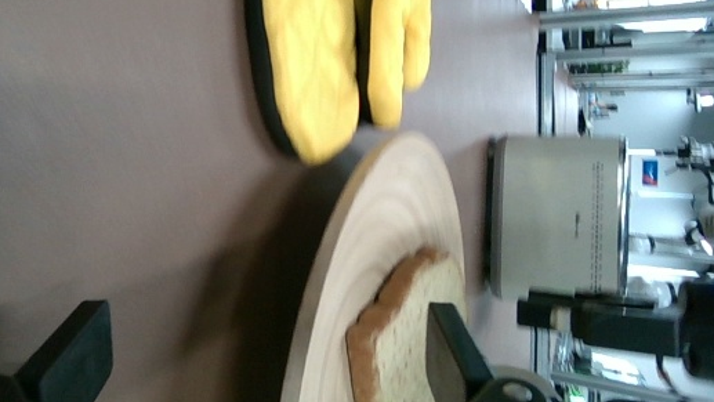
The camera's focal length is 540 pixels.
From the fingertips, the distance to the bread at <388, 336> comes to 17 cm.
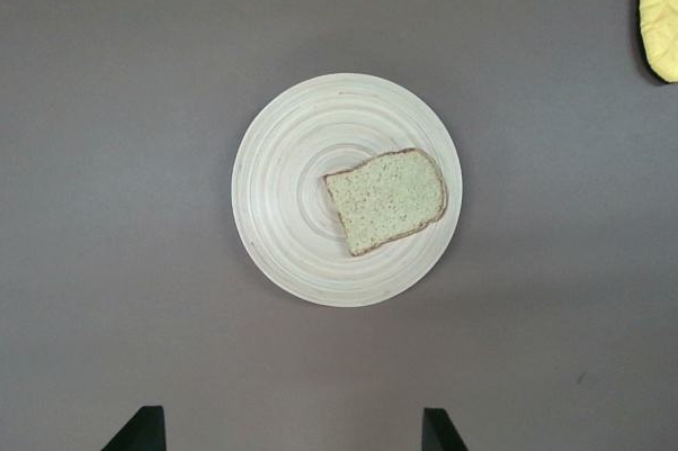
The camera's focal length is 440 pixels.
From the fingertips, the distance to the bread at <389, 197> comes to 45 cm.
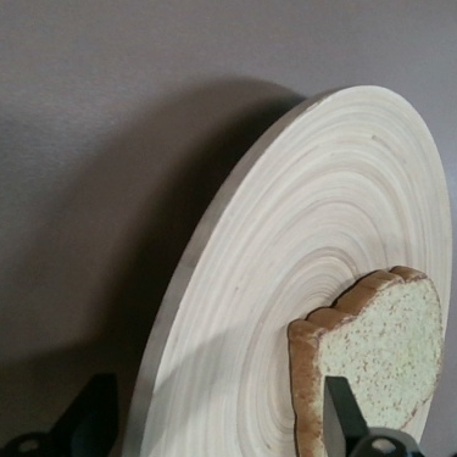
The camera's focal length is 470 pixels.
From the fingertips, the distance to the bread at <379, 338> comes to 16 cm.
